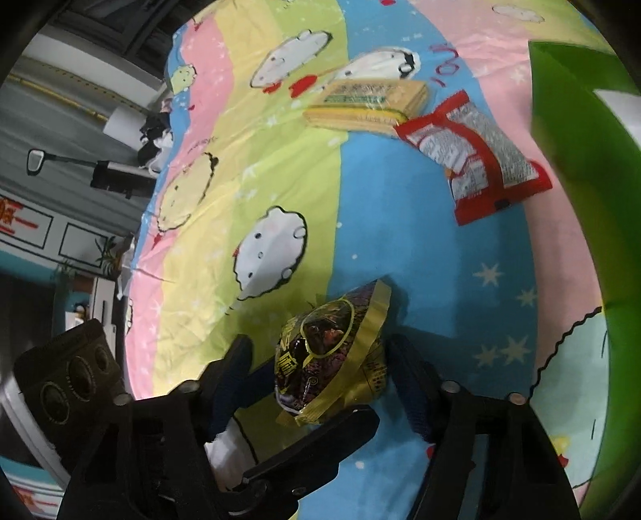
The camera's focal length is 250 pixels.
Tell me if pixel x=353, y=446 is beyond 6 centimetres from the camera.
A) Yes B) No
A
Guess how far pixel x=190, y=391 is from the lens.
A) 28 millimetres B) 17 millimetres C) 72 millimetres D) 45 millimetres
C
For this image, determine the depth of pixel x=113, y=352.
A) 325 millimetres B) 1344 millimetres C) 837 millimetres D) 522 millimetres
B
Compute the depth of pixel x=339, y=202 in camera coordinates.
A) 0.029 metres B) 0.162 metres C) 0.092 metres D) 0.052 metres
B
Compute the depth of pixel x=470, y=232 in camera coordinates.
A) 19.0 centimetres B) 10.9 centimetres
B
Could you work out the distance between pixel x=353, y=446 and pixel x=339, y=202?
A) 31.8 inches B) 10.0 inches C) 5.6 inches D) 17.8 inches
C
